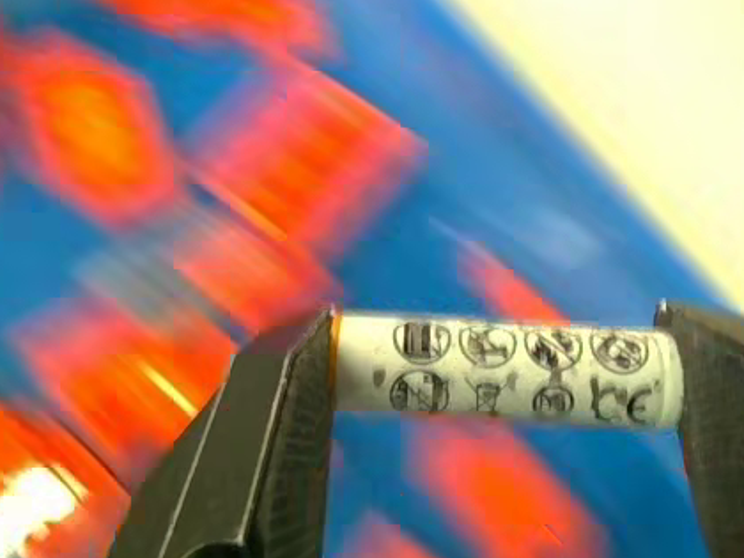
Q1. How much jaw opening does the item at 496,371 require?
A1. 1.3 centimeters

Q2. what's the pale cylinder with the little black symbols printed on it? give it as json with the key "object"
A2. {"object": "battery"}

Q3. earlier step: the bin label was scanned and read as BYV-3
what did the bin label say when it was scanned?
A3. the bin label read BYV-3.

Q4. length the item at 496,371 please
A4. 4.6 centimeters

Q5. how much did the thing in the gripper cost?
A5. i can't tell its price from a photo.

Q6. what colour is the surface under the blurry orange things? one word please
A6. blue

